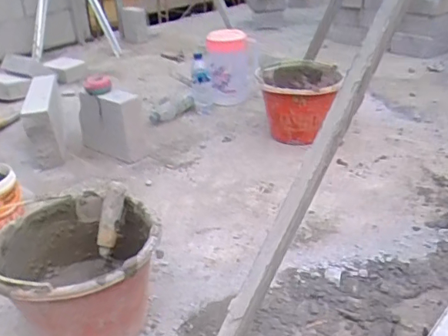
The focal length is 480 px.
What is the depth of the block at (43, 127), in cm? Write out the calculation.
Opposite edges: (37, 76), (48, 168)
Physical size ≈ 29.9 cm
Apparent size = sqrt((48 - 37)^2 + (168 - 76)^2) = 93 px
Depth = focal length * physical size / apparent size = 480 * 29.9 / 93 = 154.3 cm
